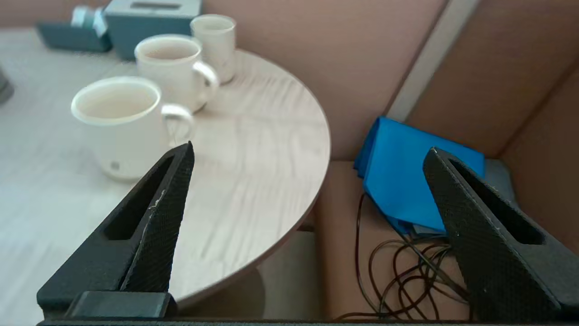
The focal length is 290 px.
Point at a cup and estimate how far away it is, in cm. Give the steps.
Position in the image: (120, 125)
Endpoints: (92, 151), (158, 87)
Span in the image = sqrt((158 - 92)**2 + (151 - 87)**2) = 92 px
Physical span ~ 10.2 cm
Distance from the camera = focal length * physical span / span in the image = 290 * 10.2 / 92 = 32.2 cm
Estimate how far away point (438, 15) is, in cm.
60.9
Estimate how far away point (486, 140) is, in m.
0.727
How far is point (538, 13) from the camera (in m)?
0.521
